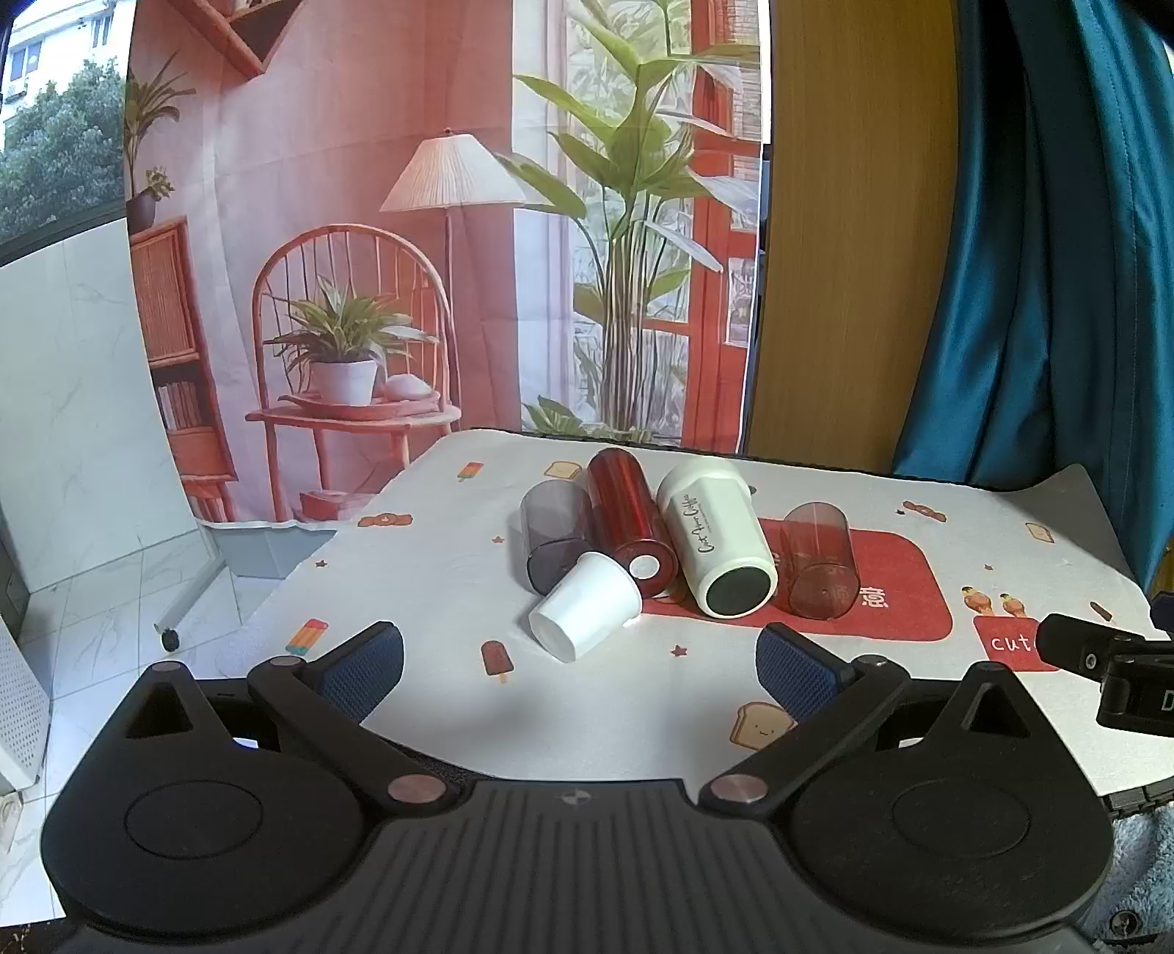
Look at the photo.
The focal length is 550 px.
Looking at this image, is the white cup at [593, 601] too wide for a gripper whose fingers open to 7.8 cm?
No.
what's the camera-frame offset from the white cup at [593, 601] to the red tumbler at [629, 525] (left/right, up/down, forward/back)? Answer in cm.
3.4 cm to the right, 5.1 cm up and 8.1 cm forward.
